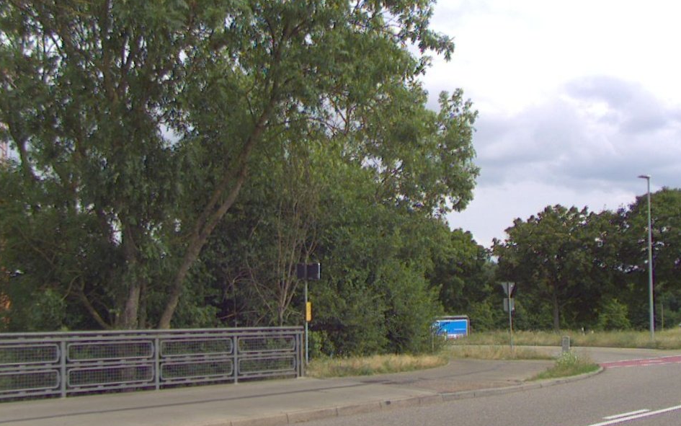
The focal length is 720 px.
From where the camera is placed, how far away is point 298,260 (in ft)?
63.6

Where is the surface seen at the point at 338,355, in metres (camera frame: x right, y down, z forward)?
(-0.05, 3.48, 18.03)

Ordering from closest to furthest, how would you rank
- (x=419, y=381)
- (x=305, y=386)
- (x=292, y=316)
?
1. (x=305, y=386)
2. (x=419, y=381)
3. (x=292, y=316)

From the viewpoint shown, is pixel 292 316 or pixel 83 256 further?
pixel 292 316

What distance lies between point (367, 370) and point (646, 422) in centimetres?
773

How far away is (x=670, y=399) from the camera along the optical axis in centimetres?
1218

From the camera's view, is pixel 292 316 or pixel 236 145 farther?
pixel 292 316

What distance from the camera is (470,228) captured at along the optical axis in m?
72.2

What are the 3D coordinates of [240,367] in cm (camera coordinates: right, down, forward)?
(-196, 290, 1364)

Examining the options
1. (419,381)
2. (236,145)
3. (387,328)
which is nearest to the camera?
(419,381)

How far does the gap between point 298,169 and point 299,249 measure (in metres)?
2.29

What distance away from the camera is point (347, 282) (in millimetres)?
18330

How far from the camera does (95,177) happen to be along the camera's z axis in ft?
37.4

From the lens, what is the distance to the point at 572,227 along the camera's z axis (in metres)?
67.2

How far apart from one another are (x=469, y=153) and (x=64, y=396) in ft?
63.5

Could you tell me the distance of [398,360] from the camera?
18.2 meters

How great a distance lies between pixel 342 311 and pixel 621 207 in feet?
188

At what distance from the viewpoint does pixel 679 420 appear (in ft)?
32.5

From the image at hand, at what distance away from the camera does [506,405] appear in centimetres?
1154

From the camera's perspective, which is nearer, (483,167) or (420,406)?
(420,406)

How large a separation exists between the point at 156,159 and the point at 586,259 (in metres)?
56.9

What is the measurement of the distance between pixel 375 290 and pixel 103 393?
9.43 m

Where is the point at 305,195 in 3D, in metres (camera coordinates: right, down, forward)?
(-0.87, -0.39, 17.23)
